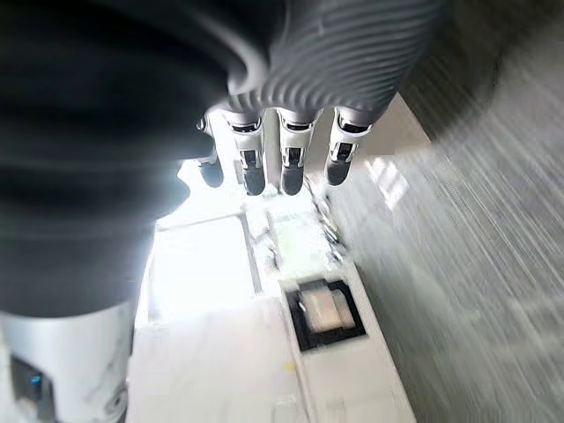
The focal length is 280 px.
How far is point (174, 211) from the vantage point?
0.222 ft

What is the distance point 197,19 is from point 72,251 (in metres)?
0.05

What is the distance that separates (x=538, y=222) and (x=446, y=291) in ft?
1.94

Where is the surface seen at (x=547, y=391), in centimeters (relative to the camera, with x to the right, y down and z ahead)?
(91.8, 54.3, 88.4)

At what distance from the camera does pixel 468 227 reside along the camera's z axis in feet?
3.60

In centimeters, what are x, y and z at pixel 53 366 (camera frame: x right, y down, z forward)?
(-5.2, 3.3, 6.6)

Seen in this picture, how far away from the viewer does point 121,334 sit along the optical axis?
0.266ft

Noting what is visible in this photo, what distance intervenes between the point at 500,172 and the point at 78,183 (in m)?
1.19

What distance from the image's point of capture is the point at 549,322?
843mm

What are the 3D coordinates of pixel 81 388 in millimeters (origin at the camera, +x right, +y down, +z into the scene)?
(-54, 47, 80)

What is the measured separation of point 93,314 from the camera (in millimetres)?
64

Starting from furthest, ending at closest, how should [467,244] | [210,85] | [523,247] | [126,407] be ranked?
[467,244] → [523,247] → [126,407] → [210,85]

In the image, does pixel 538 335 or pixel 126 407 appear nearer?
pixel 126 407

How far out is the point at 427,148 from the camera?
121.8cm

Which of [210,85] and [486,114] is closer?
[210,85]

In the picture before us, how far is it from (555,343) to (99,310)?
4.104ft

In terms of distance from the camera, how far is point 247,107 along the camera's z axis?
84 millimetres

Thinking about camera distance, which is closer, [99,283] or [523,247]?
[99,283]

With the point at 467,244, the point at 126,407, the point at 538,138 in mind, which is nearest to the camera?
the point at 126,407

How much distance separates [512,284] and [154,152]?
1.26 meters

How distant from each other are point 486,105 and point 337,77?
3.774ft

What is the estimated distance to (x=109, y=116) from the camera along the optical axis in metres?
0.05

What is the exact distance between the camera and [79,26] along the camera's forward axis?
0.139 feet
